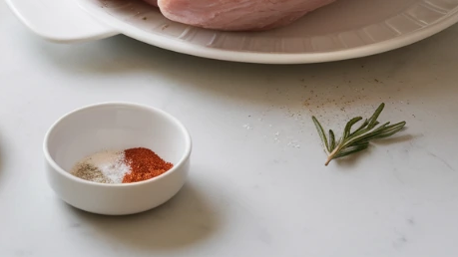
What's the distance to the small white bowl at column 116, row 137 from the camera position in cm? Number only.
112.5
The white ceramic plate at column 291, row 43 and the small white bowl at column 116, row 137: distance in cm? Number only.
15.4
Let me know the depth of the white ceramic plate at column 291, row 43. Answer in cm. Number only.
120.6
